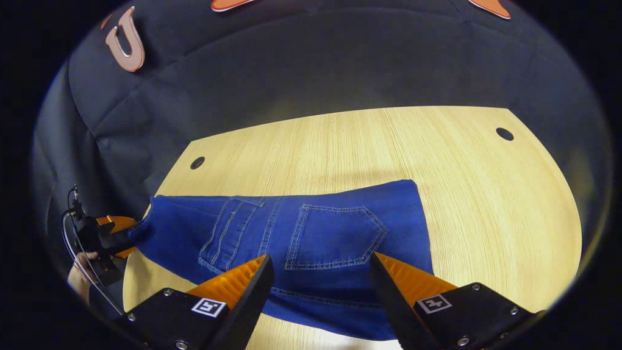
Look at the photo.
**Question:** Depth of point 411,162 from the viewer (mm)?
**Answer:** 329

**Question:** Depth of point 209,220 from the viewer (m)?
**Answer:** 0.297

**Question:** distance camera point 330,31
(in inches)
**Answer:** 11.1

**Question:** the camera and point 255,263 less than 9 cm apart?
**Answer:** No.

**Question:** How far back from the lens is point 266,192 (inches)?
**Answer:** 14.9

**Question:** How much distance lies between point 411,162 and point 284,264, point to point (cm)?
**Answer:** 29.1

